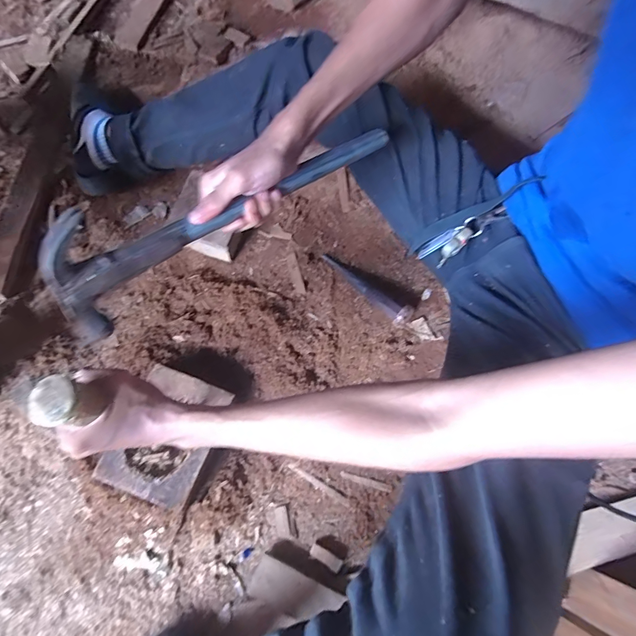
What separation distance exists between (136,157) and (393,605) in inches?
29.43

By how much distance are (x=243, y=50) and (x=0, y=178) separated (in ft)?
1.969

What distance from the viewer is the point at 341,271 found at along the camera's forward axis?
0.700 m

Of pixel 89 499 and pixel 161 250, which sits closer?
pixel 161 250

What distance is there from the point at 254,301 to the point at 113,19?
2.722ft

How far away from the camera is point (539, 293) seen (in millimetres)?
405

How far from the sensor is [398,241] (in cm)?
73.1

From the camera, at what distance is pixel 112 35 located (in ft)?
2.990

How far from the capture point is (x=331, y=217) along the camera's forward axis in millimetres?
755

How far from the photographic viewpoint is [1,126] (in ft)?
2.711

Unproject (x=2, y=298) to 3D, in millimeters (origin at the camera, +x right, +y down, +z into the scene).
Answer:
(-550, -35, 654)

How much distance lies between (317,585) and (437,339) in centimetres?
40.9

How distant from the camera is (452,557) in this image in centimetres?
26.3

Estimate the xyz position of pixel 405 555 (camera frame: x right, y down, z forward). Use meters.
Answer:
(0.065, 0.176, 0.278)

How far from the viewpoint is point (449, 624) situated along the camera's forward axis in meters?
0.230

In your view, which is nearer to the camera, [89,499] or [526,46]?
[89,499]

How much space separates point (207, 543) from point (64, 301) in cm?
41.9

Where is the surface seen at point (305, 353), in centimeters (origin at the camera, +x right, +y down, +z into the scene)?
(-2.2, 6.1, 65.1)

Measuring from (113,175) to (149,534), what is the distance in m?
0.620

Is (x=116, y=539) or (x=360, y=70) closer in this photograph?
(x=360, y=70)

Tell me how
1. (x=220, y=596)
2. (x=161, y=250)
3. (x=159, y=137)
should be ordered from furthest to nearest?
(x=159, y=137) > (x=220, y=596) > (x=161, y=250)

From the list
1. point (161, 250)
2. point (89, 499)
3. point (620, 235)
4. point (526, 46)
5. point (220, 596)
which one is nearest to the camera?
point (620, 235)

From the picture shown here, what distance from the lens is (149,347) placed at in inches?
25.24
